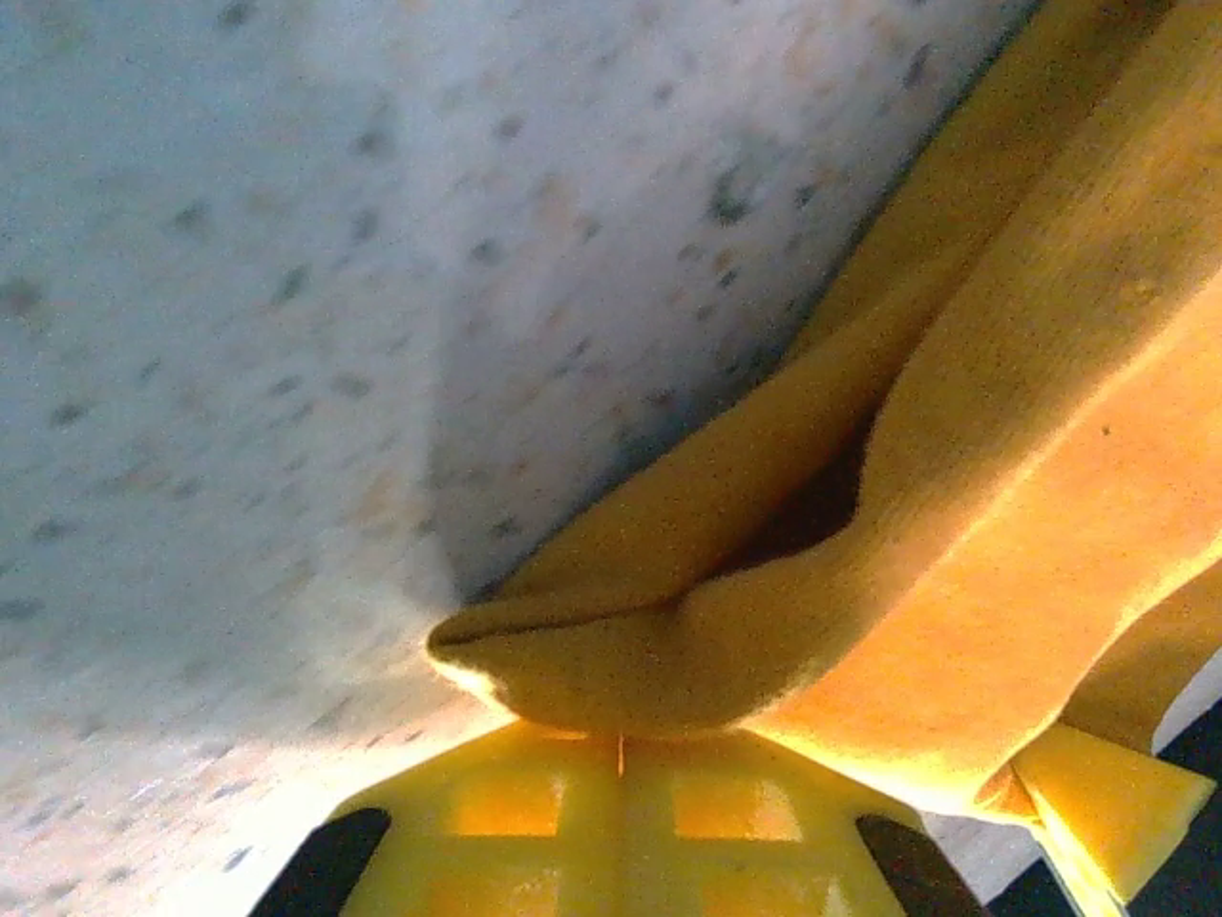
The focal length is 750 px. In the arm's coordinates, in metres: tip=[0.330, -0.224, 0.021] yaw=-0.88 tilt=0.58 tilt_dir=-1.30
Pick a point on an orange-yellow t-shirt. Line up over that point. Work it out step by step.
Orange-yellow t-shirt: at (993, 480)
Going straight down, the gripper lands at: (584, 673)
Gap right in the image ≈ 0.032 m
Gap up in the image ≈ 0.039 m
Image right, in the arm's axes = (cos(yaw), sin(yaw)) = (cos(-0.88), sin(-0.88)) = (0.637, -0.771)
Image up, in the arm's axes = (-sin(yaw), cos(yaw)) = (0.771, 0.637)
Move = gap right × image right + gap up × image up = 0.032 × (0.637, -0.771) + 0.039 × (0.771, 0.637) = (0.050, 0.000) m
New position = tip + move = (0.330, -0.224) + (0.050, 0.000) = (0.380, -0.224) m
Length of the move = √(0.050² + 0.000²) = 0.050 m
Lined up before moving (within 0.02 m)? 0.050 ≥ 0.02, so no
